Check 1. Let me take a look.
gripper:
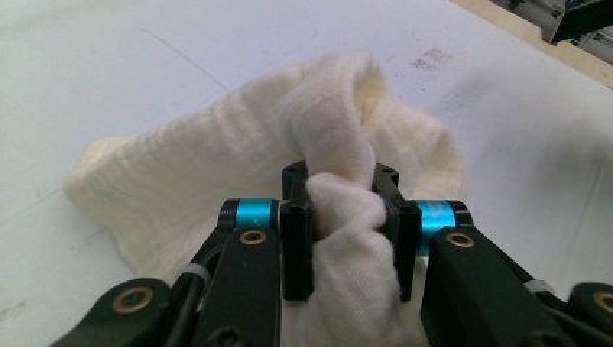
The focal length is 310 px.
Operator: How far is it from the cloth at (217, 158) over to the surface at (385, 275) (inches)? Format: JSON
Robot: {"estimate_in": 2.9}
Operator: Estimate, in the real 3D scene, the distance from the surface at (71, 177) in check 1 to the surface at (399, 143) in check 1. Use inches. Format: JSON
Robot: {"estimate_in": 5.7}
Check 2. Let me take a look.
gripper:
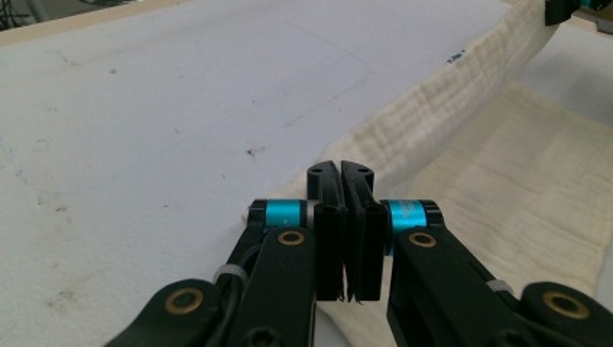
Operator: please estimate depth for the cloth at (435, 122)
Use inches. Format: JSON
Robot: {"estimate_in": 7.7}
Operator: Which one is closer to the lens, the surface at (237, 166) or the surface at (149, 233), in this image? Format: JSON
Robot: {"estimate": "surface at (149, 233)"}
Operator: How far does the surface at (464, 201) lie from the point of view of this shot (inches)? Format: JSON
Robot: {"estimate_in": 8.3}
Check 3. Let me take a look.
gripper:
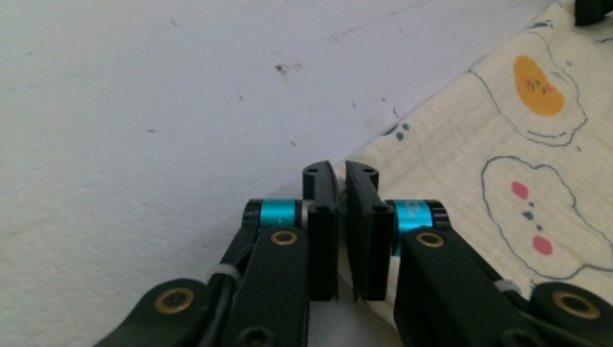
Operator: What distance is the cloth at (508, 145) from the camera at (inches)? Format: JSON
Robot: {"estimate_in": 6.0}
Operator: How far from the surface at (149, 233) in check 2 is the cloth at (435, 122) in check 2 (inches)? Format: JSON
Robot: {"estimate_in": 7.1}
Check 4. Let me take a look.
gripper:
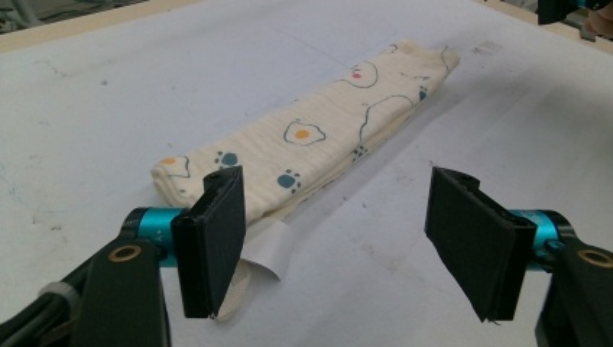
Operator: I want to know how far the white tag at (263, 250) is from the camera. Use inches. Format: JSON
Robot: {"estimate_in": 6.7}
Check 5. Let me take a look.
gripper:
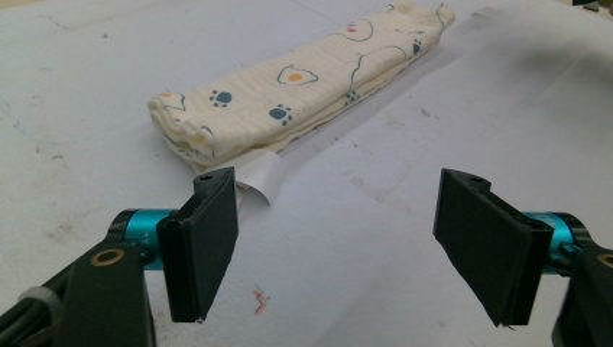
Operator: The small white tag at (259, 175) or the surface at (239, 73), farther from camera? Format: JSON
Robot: {"estimate": "surface at (239, 73)"}
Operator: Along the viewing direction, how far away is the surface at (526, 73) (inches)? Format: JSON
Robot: {"estimate_in": 12.2}
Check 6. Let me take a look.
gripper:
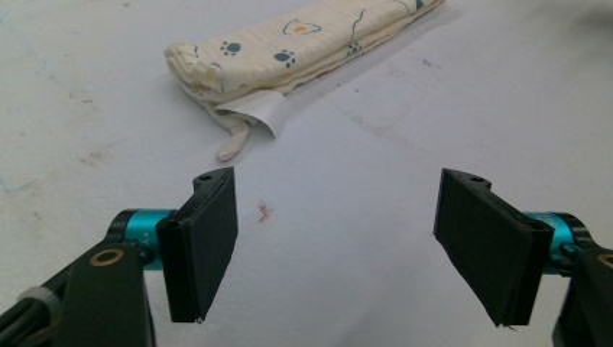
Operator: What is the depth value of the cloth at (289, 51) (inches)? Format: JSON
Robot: {"estimate_in": 8.4}
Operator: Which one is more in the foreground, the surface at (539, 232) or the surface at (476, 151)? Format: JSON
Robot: {"estimate": "surface at (539, 232)"}
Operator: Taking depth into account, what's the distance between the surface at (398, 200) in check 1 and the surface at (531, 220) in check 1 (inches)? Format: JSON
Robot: {"estimate_in": 7.3}
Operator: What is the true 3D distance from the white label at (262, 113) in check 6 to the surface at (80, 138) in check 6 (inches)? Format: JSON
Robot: {"estimate_in": 4.4}
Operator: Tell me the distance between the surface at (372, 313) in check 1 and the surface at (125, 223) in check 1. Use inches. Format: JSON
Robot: {"estimate_in": 4.8}
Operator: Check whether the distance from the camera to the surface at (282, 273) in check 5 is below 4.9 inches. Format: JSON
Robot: {"estimate": false}
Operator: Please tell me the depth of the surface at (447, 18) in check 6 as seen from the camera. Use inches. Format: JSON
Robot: {"estimate_in": 12.3}
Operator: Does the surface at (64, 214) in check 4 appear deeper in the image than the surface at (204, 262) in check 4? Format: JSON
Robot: {"estimate": true}
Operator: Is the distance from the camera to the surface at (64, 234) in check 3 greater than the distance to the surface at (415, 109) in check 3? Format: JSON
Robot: {"estimate": false}
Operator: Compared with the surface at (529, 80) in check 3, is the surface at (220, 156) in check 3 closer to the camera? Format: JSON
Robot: {"estimate": true}
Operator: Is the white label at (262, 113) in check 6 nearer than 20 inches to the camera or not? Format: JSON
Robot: {"estimate": true}
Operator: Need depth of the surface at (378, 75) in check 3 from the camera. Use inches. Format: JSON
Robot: {"estimate_in": 6.5}
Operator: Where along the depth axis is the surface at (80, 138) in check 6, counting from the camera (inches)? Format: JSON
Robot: {"estimate_in": 7.5}
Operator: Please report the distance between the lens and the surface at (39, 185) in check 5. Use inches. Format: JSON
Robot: {"estimate_in": 6.9}
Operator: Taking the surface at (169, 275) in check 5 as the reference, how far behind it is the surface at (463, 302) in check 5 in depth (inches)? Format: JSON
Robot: {"estimate_in": 3.4}
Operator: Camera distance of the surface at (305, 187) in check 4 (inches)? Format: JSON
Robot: {"estimate_in": 7.7}
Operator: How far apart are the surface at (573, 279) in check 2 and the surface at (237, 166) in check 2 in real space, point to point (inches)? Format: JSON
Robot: {"estimate_in": 8.4}
